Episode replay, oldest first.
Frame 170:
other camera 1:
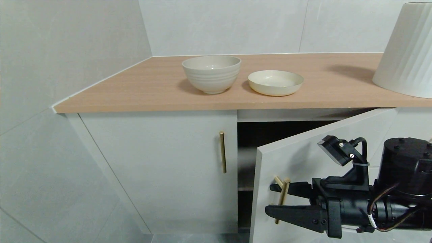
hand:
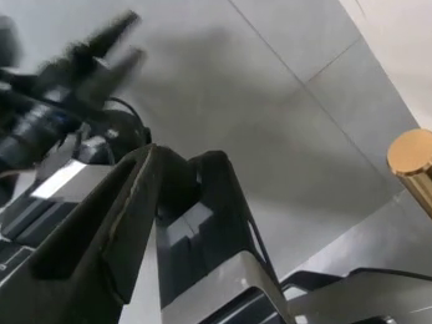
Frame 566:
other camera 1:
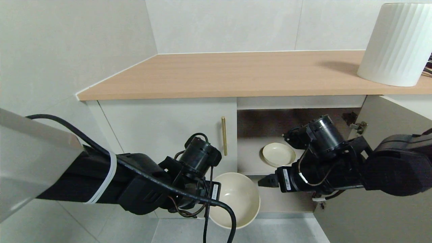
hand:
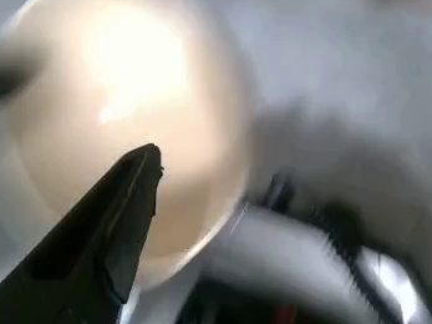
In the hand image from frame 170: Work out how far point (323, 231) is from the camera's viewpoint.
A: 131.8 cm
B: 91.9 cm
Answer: B
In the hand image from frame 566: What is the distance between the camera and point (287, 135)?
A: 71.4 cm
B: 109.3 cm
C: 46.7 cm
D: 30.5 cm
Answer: A
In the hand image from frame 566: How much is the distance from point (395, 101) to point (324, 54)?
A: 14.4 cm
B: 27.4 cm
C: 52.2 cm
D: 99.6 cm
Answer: A
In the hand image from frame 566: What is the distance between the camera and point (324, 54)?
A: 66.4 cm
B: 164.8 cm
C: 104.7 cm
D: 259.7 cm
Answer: A
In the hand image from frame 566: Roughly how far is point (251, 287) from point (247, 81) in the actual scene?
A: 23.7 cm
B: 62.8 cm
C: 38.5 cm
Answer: C
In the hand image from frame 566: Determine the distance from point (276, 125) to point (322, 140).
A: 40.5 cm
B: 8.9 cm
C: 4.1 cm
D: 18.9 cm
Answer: B
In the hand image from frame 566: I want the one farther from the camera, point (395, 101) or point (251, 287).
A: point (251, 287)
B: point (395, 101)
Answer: B
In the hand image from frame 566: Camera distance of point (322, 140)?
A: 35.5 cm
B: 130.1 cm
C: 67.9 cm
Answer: C
